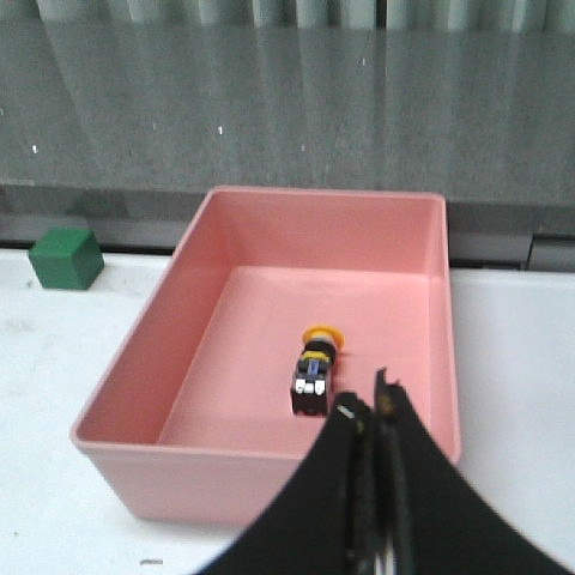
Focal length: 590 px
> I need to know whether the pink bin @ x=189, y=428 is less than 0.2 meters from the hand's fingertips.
no
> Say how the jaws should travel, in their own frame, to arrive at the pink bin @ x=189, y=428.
left: 0.147 meters, then down: 0.221 meters, then forward: 0.315 meters
